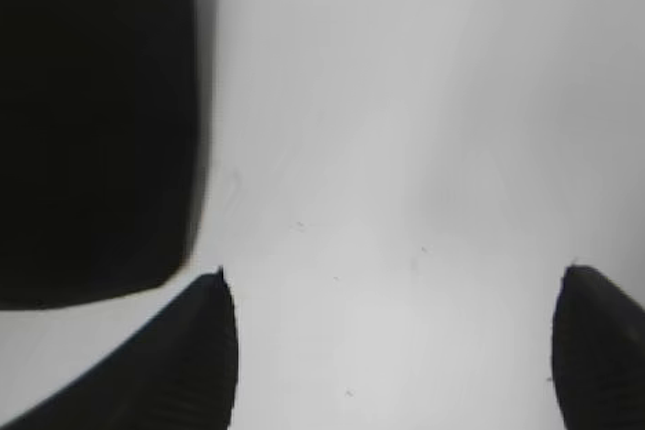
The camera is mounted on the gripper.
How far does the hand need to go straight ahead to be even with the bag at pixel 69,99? About 13.1 centimeters
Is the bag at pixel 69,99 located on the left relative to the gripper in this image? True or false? True
